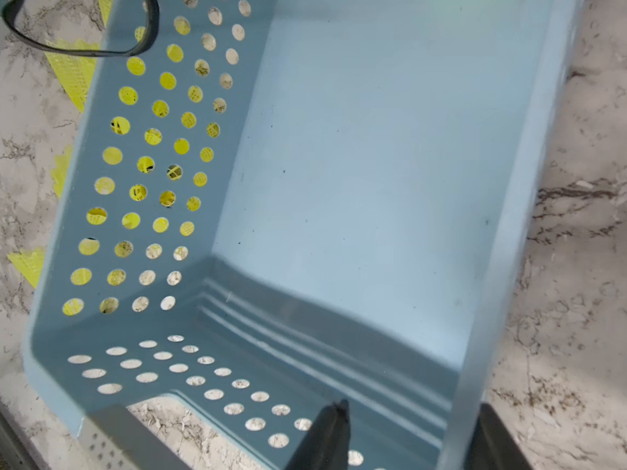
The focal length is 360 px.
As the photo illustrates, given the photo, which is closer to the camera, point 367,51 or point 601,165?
point 601,165

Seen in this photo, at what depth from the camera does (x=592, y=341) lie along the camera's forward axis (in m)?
0.123

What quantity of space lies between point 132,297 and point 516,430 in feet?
0.692

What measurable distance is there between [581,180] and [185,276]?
23.0cm

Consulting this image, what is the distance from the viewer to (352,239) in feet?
0.639

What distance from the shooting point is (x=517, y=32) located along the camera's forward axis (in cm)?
14.6

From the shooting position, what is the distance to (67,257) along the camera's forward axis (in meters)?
0.209

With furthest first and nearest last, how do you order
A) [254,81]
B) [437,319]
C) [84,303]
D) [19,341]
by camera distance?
[19,341], [254,81], [84,303], [437,319]

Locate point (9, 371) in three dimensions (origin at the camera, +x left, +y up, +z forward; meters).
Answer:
(0.290, -0.124, 0.441)

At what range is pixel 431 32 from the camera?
6.83 inches

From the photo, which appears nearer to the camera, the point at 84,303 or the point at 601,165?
the point at 601,165

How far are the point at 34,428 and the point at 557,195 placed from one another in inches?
18.41

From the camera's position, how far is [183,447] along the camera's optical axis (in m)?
0.268

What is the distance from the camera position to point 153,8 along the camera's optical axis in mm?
193

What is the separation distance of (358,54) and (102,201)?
152mm

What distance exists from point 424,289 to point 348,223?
0.054 meters

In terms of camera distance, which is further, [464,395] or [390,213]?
[390,213]

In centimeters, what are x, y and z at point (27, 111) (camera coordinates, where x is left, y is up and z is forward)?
(31.5, 13.3, 49.4)

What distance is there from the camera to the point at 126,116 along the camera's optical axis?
8.29 inches

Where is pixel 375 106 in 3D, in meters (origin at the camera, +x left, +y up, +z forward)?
(-0.035, 0.065, 0.191)

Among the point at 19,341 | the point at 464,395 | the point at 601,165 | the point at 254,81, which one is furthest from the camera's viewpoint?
the point at 19,341

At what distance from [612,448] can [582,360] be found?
3.0 cm

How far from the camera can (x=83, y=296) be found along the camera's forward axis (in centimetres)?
21.8
